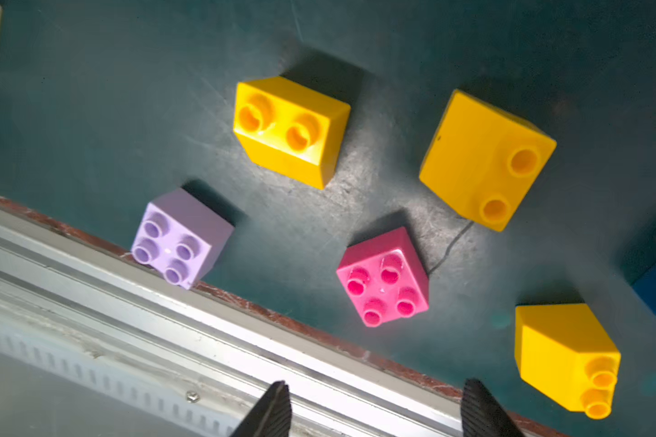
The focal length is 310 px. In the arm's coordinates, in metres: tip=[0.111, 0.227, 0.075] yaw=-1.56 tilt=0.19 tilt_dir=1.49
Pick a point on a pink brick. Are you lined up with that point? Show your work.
Pink brick: pixel (381, 272)
Where the gripper would land: (389, 299)
Offset right in the image: about -0.004 m
Offset up in the image: about 0.014 m
Image right, in the arm's axes = (cos(yaw), sin(yaw)) = (cos(-1.56), sin(-1.56)) = (0.011, -1.000)
Image up, in the arm's axes = (-sin(yaw), cos(yaw)) = (1.000, 0.011)
Move = offset right * image right + offset up * image up = -0.004 * (0.011, -1.000) + 0.014 * (1.000, 0.011) = (0.014, 0.004) m
New position = tip + move = (0.111, 0.227) + (0.014, 0.004) = (0.125, 0.231) m
Distance to move = sqrt(0.014^2 + 0.004^2) = 0.015 m
Lined up (within 0.02 m)? 0.015 < 0.02, so yes
